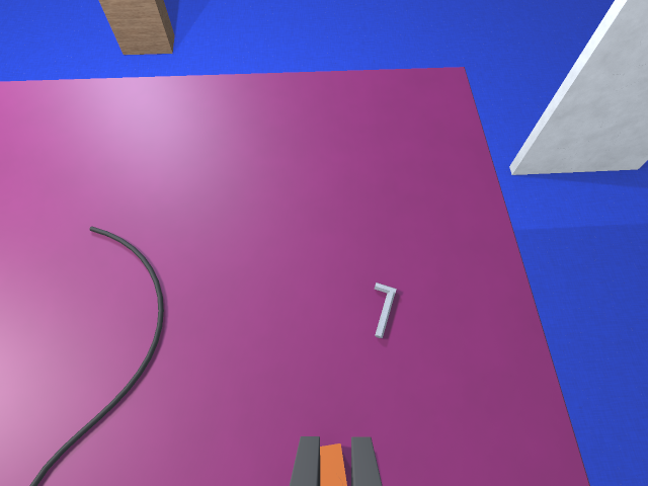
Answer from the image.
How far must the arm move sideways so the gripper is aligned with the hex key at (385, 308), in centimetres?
right by 4.9
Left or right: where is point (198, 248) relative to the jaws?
left
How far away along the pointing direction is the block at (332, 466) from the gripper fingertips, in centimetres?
17.6
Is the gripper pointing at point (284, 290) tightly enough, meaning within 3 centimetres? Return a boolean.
False
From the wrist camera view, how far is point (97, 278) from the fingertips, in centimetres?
38.6
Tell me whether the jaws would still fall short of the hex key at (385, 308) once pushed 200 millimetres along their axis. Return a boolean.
True
